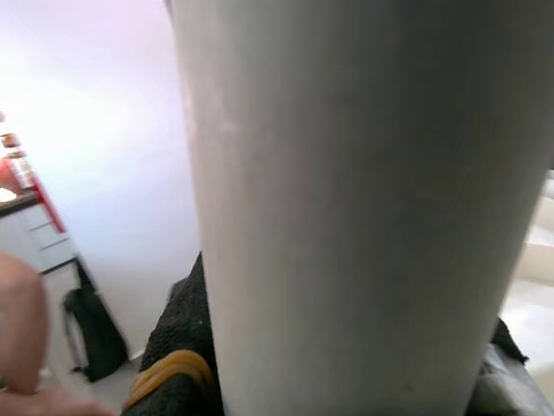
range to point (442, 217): 48 millimetres
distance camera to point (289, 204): 49 millimetres
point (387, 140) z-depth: 45 millimetres
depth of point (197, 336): 63 millimetres
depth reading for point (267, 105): 46 millimetres
